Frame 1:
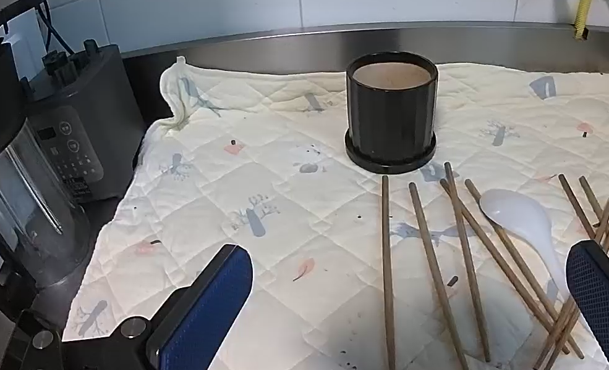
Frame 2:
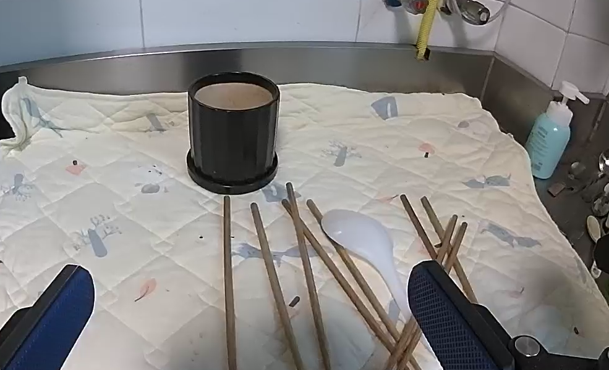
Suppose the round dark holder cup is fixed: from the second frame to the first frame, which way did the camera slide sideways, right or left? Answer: Left.
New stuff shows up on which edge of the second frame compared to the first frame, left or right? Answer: Right.
